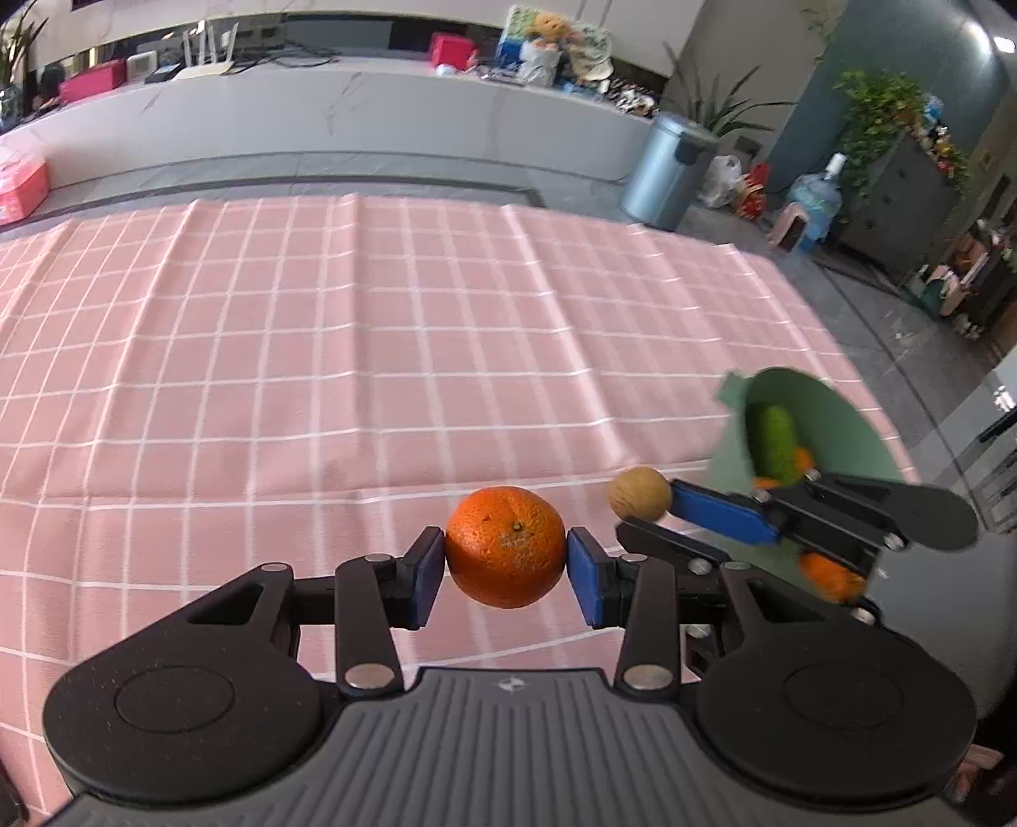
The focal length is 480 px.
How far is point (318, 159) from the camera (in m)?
1.25
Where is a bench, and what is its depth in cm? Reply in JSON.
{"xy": [318, 357], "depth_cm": 29.7}
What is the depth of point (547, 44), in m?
1.26
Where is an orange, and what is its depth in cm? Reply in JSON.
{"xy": [505, 546], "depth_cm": 13.4}
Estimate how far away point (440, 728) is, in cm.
5.1
